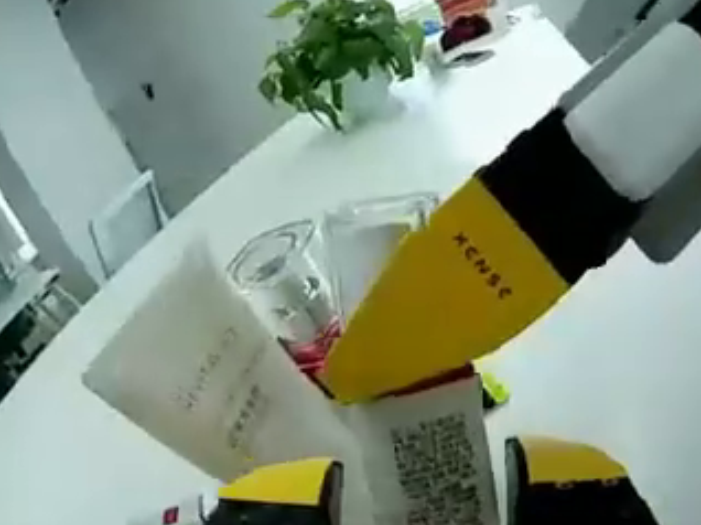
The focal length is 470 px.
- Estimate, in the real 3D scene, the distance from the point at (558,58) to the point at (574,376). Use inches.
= 29.4
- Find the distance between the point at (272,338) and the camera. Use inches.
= 6.1
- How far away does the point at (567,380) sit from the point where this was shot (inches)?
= 9.7
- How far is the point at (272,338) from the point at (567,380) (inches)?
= 7.3
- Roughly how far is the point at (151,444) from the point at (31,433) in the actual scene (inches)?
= 14.6
